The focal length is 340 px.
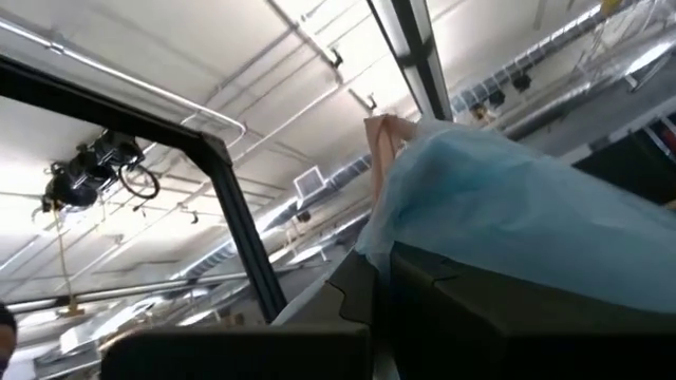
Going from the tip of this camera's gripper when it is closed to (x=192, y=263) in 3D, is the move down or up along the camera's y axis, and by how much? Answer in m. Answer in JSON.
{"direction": "down", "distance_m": 0.881}

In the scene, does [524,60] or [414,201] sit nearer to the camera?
[414,201]

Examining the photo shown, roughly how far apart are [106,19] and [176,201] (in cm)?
192.3

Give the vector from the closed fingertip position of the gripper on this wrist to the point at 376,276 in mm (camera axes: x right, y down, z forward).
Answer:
(-2, 2, -28)

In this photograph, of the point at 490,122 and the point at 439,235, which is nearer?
the point at 439,235

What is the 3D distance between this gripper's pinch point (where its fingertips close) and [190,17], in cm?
229.2

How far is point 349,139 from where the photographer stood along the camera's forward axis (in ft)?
12.995

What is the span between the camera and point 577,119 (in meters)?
4.377

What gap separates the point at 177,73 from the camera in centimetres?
225.2

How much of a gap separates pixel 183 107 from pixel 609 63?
4.696 m

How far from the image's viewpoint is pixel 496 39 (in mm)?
3296

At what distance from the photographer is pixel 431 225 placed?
0.321 ft

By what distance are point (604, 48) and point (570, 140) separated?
3.735 feet

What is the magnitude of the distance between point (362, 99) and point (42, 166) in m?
2.658

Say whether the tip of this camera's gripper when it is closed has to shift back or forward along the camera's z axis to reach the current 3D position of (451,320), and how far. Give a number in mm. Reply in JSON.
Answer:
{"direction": "back", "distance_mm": 51}

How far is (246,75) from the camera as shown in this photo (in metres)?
2.515

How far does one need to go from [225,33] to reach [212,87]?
46.1 centimetres

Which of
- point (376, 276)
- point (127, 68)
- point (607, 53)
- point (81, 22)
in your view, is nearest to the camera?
point (376, 276)

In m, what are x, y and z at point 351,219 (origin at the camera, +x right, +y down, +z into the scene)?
(0.171, 0.391, 4.925)

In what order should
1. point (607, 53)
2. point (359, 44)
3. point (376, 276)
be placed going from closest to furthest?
point (376, 276) → point (359, 44) → point (607, 53)

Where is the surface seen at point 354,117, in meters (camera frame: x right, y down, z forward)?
(0.159, -0.785, 3.617)

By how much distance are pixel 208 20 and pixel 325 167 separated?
2.336 m

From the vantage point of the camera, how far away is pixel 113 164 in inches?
90.09

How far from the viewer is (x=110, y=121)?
51.0 cm

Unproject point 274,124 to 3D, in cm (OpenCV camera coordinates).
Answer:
(-60.4, -62.9, 316.2)

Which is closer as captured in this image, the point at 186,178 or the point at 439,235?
the point at 439,235

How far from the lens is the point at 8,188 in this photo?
240.3 cm
